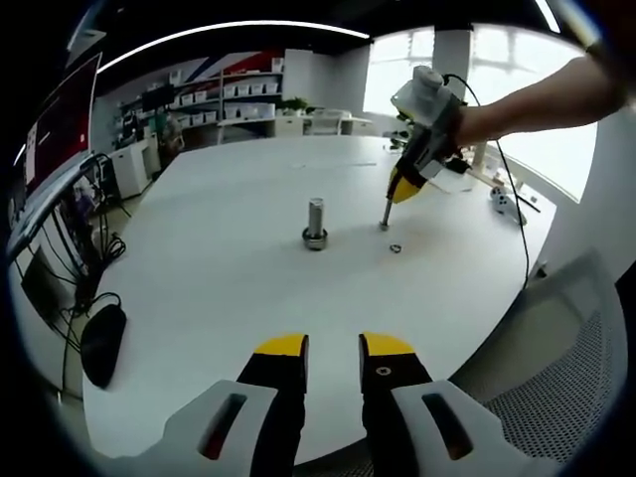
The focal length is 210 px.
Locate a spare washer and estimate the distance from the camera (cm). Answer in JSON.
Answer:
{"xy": [396, 246], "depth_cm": 31.2}

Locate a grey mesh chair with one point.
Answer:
(557, 369)

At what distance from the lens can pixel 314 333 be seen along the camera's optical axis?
0.192 m

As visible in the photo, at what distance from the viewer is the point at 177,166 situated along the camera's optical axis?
616 mm

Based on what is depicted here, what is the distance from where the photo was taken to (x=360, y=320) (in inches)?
8.17

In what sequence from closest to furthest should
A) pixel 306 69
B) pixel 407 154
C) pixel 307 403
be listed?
pixel 307 403 → pixel 407 154 → pixel 306 69

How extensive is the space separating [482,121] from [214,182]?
22.81 inches

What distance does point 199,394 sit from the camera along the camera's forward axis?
121 mm

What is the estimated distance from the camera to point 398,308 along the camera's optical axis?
0.726 ft

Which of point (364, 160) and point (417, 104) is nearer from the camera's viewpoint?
point (417, 104)

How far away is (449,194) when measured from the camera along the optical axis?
541 millimetres

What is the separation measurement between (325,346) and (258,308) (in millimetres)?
81

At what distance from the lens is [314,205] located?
260mm

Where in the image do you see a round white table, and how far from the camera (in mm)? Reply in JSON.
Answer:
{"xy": [230, 289], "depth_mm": 222}

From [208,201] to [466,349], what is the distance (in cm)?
50.8

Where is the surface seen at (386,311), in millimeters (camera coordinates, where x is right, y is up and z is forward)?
(61, -77, 217)

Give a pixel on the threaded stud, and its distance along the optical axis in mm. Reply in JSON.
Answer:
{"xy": [316, 223], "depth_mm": 275}

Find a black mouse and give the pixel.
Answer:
(102,340)

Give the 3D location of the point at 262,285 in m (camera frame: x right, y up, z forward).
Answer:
(-0.079, -0.051, 0.234)

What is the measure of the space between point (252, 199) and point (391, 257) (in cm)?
29.2

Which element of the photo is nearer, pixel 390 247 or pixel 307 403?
pixel 307 403

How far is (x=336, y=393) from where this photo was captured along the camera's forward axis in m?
0.144
